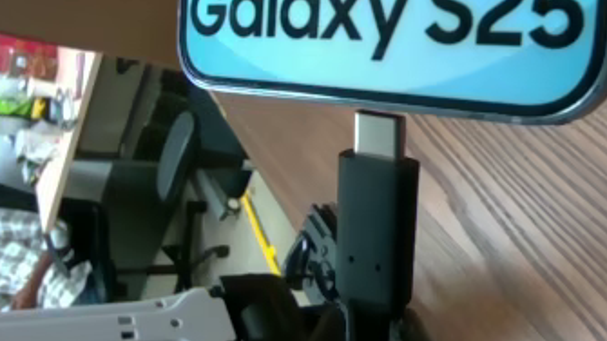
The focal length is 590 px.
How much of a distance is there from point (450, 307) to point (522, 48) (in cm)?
42.2

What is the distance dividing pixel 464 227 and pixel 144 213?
256.8cm

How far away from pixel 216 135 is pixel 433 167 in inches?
41.87

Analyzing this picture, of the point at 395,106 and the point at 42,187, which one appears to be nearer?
the point at 395,106

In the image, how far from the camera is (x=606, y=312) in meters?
0.349

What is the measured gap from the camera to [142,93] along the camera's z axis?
8.482ft

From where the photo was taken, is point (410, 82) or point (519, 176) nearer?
point (410, 82)

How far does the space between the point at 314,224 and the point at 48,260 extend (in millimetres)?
2062

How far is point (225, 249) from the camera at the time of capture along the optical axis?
2.535 meters

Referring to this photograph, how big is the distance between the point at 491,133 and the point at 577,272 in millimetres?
119

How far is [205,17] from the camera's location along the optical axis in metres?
0.096

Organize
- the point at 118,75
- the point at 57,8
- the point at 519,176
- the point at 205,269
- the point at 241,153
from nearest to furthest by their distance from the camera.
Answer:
the point at 519,176 < the point at 57,8 < the point at 241,153 < the point at 118,75 < the point at 205,269

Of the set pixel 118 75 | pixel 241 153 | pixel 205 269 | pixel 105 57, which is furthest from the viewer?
pixel 205 269

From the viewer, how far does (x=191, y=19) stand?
99 millimetres

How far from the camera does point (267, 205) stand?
2272 millimetres

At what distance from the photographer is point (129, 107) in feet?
8.526

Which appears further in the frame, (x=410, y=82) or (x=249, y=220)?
(x=249, y=220)

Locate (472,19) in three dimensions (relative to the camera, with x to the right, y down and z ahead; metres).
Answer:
(0.020, -0.018, 0.067)

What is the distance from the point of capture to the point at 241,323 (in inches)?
16.06

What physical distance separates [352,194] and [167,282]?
2968 millimetres

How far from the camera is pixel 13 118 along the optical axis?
2.214 metres

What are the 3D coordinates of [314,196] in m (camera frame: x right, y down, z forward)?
(0.014, 0.027, 0.629)

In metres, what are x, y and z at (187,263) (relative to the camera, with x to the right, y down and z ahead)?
(-0.526, 0.427, 2.860)
